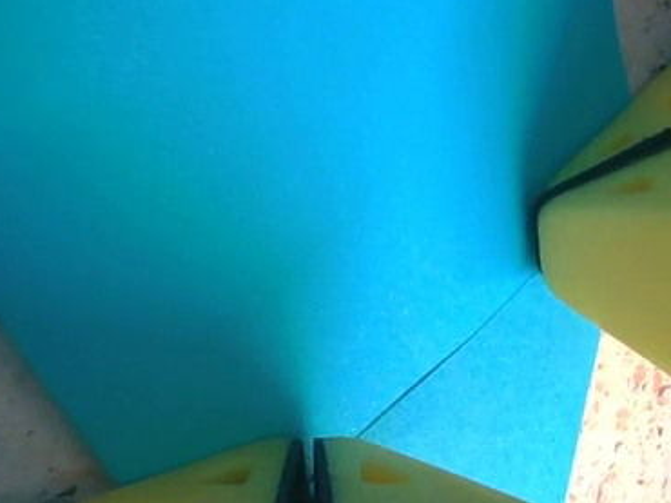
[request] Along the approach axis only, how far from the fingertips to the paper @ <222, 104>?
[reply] Approximately 0.7 centimetres
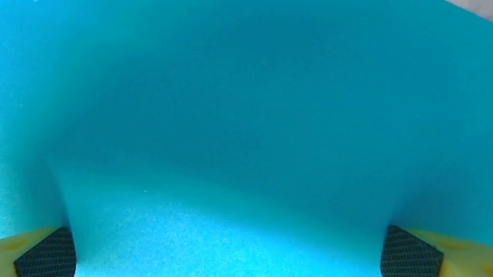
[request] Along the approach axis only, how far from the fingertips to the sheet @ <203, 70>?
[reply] Approximately 0.6 centimetres
